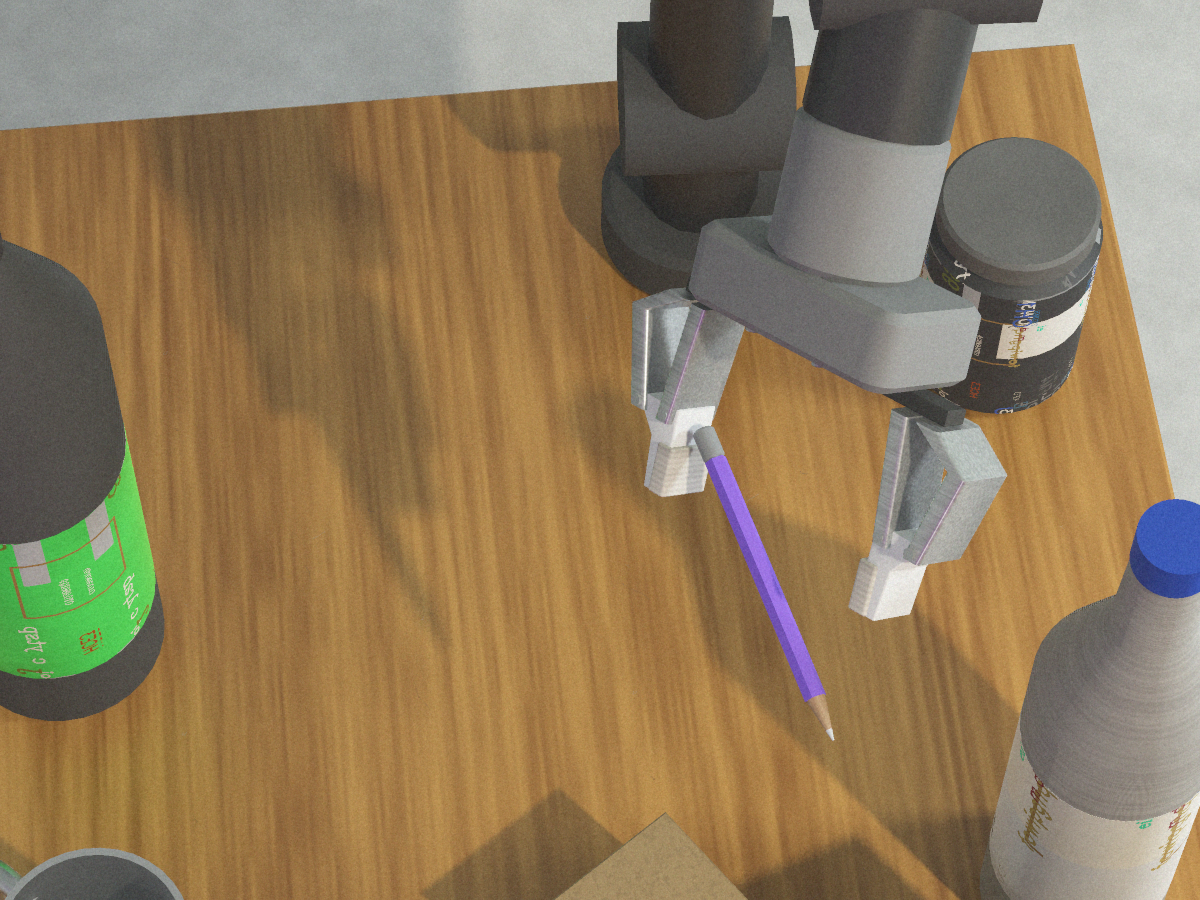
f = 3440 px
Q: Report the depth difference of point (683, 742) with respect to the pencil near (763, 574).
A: 0.22 m
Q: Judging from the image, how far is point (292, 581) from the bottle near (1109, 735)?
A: 0.42 m
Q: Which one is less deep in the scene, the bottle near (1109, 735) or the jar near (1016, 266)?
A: The bottle
